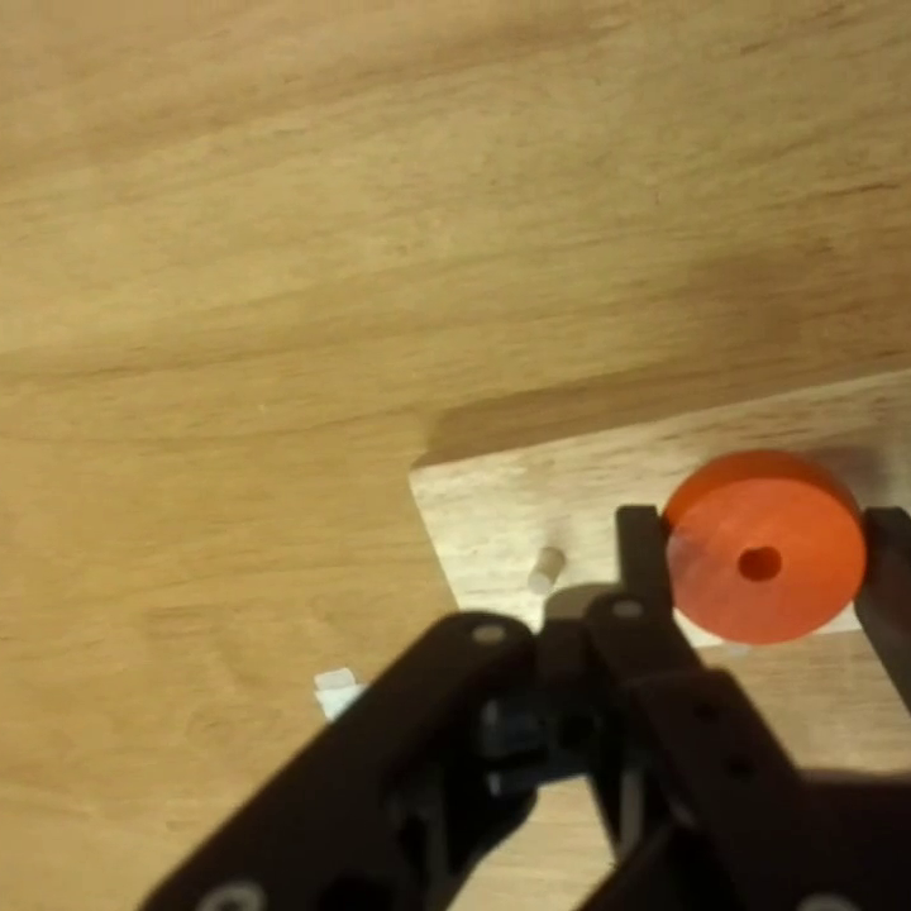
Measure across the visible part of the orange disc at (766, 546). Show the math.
Real size ≈ 3.5 cm
Edges: (754, 449), (778, 643)
Size in pixels = √((778 − 754)² + (643 − 449)²) = 195 px
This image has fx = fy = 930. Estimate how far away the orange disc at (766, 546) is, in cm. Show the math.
Depth = focal length × real size ÷ size in pixels = 930 × 3.5 ÷ 195 = 16.7 cm
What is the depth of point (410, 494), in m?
0.223
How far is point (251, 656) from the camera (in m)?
0.260
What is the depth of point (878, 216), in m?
0.171
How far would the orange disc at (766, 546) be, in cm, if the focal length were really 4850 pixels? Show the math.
Depth = focal length × real size ÷ size in pixels = 4850 × 3.5 ÷ 195 = 87.1 cm
